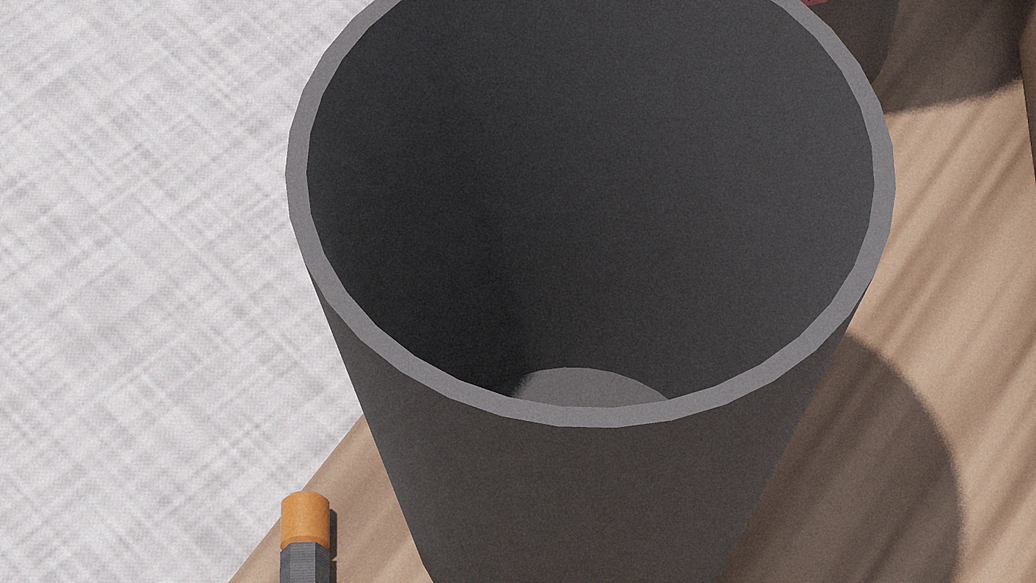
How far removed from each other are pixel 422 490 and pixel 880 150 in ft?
0.286

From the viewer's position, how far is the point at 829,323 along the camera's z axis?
11.16 inches

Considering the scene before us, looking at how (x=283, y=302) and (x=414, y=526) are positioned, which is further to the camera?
(x=283, y=302)

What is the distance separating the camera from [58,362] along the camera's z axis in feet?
1.342

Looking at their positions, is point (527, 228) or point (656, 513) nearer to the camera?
point (656, 513)

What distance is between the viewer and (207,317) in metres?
0.414

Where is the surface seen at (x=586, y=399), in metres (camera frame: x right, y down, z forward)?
(0.013, 0.020, 0.398)

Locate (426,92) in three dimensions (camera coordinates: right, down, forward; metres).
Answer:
(-0.014, -0.031, 0.331)

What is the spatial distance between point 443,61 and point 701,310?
7.4cm

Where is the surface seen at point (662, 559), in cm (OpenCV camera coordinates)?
(2.3, 4.2, 33.2)

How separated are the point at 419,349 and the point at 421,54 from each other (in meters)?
0.065

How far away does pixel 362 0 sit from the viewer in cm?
45.7

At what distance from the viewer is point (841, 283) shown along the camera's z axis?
305mm

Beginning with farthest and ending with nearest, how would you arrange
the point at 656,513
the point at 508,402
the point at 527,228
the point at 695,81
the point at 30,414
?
the point at 30,414 > the point at 527,228 > the point at 695,81 > the point at 656,513 > the point at 508,402

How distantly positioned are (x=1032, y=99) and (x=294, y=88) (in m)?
0.151

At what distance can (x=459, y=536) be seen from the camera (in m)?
0.333

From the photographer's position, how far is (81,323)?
1.357ft

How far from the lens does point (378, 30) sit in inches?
12.32

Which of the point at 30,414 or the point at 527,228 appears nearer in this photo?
the point at 527,228

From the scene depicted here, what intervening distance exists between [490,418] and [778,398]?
41mm

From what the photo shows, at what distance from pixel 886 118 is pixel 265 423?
0.470ft

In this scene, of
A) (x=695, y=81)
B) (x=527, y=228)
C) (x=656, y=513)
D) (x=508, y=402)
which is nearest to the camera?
(x=508, y=402)

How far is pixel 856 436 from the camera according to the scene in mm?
398
